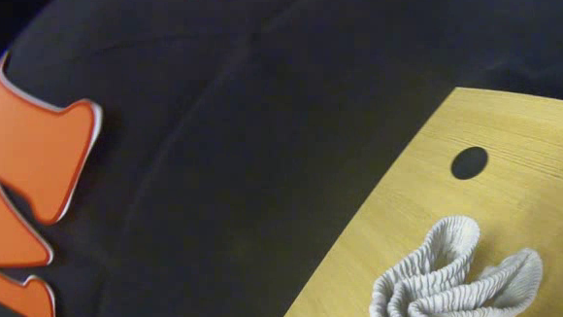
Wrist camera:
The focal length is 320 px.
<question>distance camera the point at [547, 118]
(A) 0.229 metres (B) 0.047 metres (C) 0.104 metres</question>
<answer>(A) 0.229 metres</answer>
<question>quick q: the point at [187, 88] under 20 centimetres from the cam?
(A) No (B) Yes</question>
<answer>(A) No</answer>
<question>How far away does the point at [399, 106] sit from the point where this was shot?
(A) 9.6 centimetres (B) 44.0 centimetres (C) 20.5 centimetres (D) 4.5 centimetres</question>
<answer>(B) 44.0 centimetres</answer>
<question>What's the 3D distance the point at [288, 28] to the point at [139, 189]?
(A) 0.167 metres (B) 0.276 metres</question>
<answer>(B) 0.276 metres</answer>
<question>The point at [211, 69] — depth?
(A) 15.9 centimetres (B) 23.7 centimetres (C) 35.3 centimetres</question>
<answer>(C) 35.3 centimetres</answer>
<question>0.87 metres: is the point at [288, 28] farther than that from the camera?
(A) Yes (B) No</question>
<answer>(B) No</answer>
